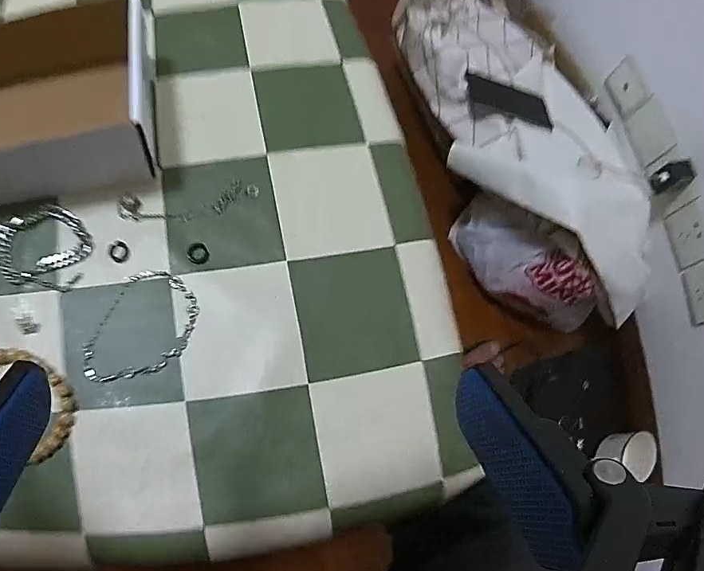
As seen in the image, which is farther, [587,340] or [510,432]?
[587,340]

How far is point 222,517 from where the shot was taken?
0.258 m

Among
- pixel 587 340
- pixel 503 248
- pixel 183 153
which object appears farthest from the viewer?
pixel 587 340

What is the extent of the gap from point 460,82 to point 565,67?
0.835 feet

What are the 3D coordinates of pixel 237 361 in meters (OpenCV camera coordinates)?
(-0.066, 0.046, 0.284)

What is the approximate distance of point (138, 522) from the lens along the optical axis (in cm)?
24.5

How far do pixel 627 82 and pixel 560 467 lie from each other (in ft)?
2.669

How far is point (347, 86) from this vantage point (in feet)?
1.153

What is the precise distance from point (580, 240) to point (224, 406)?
52.7 cm

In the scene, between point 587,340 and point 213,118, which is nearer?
point 213,118

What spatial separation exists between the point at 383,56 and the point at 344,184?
70.1 centimetres

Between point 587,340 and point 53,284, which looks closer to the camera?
point 53,284

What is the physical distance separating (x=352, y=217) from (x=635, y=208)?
1.688ft

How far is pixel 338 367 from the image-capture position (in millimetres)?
296

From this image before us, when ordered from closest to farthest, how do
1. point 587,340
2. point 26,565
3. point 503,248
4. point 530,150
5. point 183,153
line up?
point 26,565 → point 183,153 → point 530,150 → point 503,248 → point 587,340

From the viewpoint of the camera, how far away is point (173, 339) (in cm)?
27.8

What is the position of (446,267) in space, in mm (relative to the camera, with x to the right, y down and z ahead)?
(157, -28, 801)

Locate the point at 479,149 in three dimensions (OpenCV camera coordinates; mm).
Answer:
(184, -184, 657)

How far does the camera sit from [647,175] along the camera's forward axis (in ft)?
2.266

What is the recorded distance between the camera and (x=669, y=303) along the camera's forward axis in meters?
0.700

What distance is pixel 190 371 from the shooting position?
276 mm

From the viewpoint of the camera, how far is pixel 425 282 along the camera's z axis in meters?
0.324

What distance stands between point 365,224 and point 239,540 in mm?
214
